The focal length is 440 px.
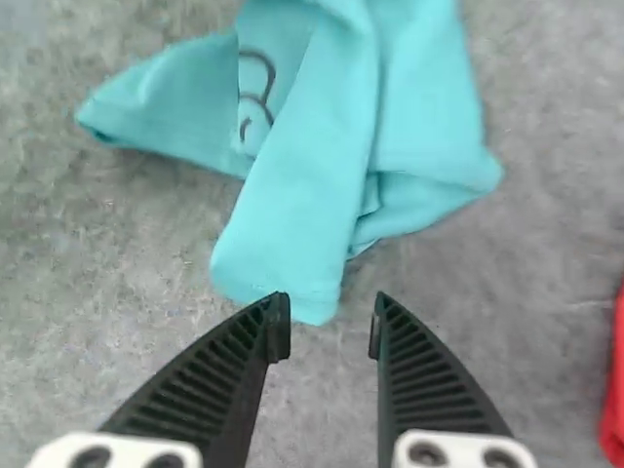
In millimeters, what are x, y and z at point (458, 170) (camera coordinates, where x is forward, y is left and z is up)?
(195, -61, 29)

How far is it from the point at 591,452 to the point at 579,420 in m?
0.020

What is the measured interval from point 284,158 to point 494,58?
13.7 centimetres

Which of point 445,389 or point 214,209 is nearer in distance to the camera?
point 445,389

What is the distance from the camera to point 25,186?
0.683ft

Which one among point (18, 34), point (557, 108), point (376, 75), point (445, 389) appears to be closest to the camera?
point (445, 389)

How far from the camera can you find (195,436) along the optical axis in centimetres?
8.1

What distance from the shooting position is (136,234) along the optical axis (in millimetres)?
214

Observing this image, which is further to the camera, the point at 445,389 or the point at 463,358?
the point at 463,358

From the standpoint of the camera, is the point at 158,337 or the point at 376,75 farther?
the point at 158,337

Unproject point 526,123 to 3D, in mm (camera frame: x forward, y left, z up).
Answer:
(240, -112, 60)

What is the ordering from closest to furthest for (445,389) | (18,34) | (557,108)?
1. (445,389)
2. (18,34)
3. (557,108)

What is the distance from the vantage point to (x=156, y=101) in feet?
0.641

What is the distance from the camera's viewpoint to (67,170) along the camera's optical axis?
0.210 meters

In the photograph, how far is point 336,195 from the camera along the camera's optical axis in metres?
0.187

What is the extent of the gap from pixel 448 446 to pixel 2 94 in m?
0.241

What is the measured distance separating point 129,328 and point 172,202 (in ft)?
0.211

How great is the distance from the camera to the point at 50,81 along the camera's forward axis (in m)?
0.210

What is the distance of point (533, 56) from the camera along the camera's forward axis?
24.1 cm

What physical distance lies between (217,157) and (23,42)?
4.28 inches

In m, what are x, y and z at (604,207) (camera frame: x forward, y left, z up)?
(0.245, -0.158, 0.015)

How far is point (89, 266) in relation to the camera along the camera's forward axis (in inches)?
8.32

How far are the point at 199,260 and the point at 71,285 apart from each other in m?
0.060
